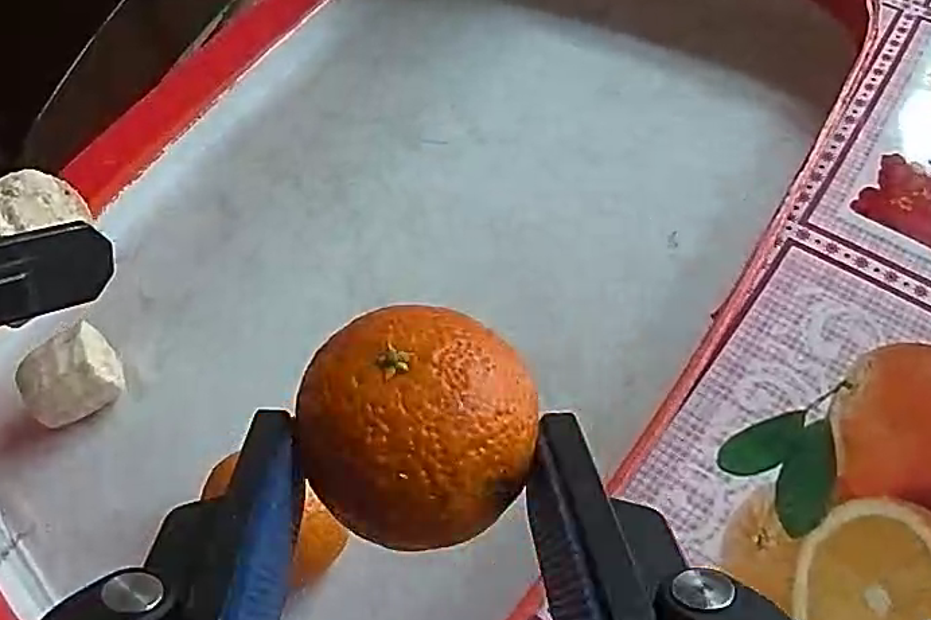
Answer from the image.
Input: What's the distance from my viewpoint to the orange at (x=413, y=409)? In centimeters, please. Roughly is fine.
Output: 11
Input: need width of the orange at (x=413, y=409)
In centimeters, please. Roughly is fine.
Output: 3
